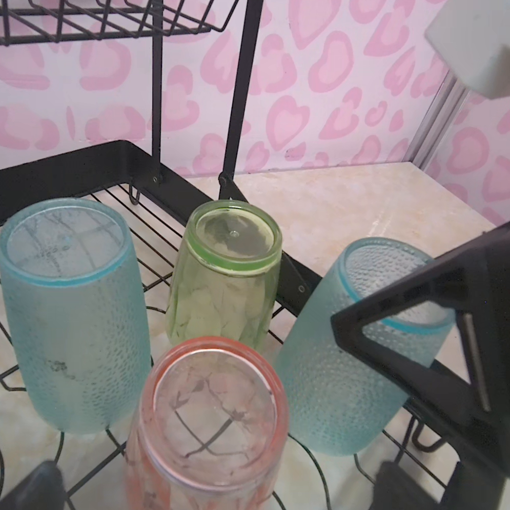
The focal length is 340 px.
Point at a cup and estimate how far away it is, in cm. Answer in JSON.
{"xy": [68, 264], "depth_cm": 14.8}
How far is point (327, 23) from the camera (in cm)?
44.9
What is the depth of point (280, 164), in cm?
56.7
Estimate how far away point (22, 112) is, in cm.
39.1
